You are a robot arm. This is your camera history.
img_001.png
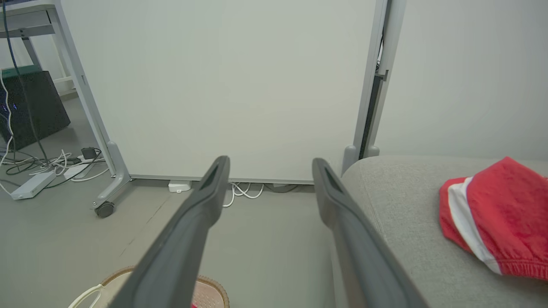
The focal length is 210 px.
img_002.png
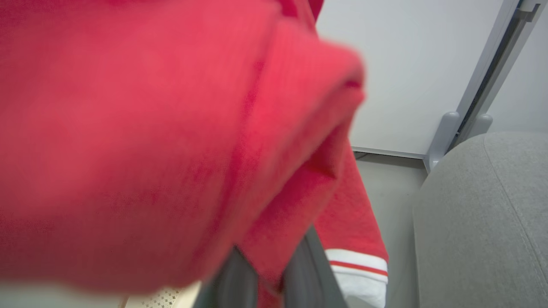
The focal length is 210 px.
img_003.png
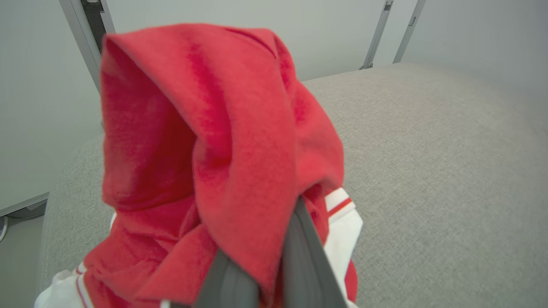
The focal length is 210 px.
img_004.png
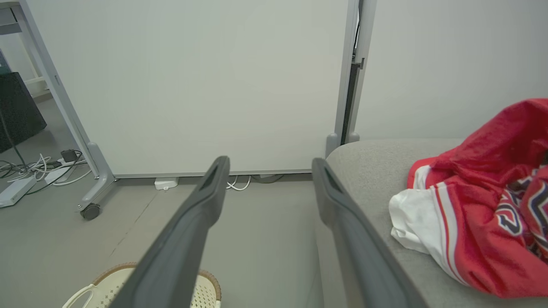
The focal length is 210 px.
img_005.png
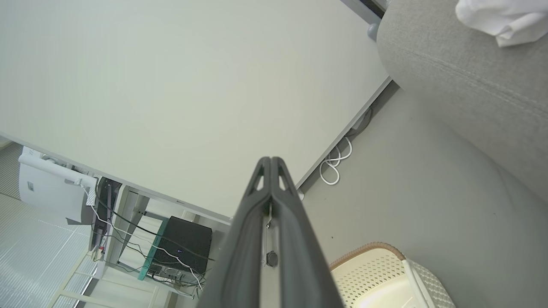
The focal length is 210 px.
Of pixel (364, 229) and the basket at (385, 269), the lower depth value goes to the basket at (385, 269).
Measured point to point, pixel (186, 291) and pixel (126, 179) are 1644 millimeters apart.
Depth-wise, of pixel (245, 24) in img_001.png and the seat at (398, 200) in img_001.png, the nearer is the seat at (398, 200) in img_001.png.
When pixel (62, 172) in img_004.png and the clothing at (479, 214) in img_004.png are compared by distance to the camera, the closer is the clothing at (479, 214) in img_004.png.
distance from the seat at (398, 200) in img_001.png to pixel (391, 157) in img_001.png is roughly 173 millimeters
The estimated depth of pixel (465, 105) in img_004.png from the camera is 708 millimeters.
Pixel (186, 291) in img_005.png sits 1956 millimeters from the camera.
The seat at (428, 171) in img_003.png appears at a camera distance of 254 millimeters.
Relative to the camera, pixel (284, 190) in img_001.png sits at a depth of 912 millimeters.
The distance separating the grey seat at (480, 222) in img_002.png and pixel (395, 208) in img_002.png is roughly 387 millimeters.
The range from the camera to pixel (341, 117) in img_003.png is 336 millimeters.
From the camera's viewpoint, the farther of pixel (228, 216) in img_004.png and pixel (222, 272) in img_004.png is pixel (228, 216) in img_004.png.
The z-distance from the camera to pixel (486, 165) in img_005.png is 417 millimeters.
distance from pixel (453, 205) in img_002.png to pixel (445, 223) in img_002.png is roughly 32 millimeters
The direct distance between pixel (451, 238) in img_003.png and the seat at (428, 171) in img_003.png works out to 88 millimeters.
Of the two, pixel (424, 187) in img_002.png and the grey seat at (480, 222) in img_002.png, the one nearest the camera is the grey seat at (480, 222) in img_002.png.
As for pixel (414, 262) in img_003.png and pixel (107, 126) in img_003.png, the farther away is pixel (414, 262) in img_003.png.
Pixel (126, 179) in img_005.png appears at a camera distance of 872 millimeters.
